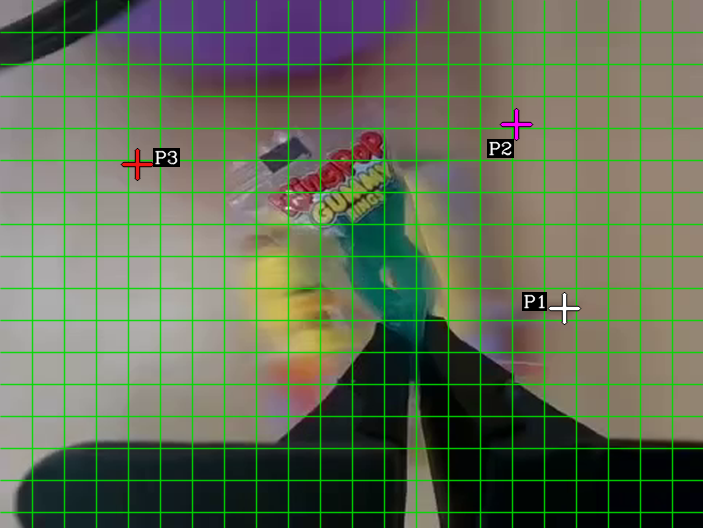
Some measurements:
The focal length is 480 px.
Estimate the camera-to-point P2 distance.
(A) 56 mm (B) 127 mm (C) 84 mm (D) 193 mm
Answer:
D
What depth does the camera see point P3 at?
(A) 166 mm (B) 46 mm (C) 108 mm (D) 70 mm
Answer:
A
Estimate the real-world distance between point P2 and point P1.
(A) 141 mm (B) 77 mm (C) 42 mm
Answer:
B
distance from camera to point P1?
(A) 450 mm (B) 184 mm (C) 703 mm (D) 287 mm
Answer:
B
